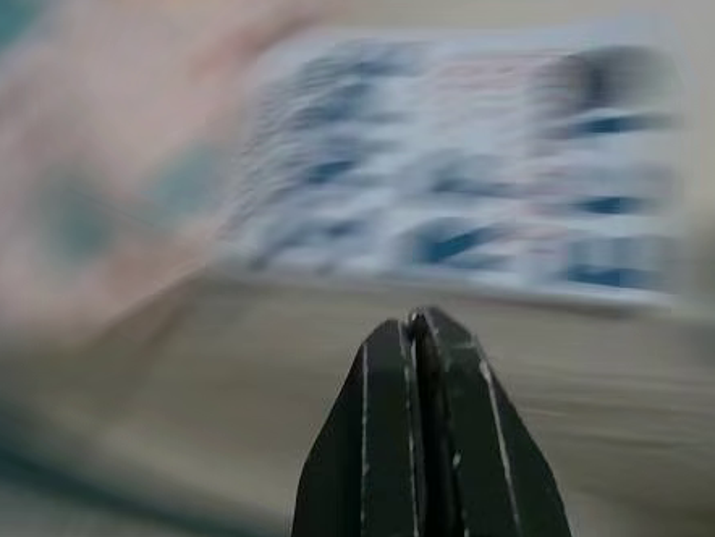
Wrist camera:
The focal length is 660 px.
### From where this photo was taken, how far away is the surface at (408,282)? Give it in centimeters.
28.2 centimeters.

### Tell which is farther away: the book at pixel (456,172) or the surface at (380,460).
The book at pixel (456,172) sits farther back.

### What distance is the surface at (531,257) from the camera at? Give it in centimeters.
Roughly 27.9 centimeters from the viewpoint.

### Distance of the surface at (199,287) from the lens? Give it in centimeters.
Depth: 30.1 centimeters.

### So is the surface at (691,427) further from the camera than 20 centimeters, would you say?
yes

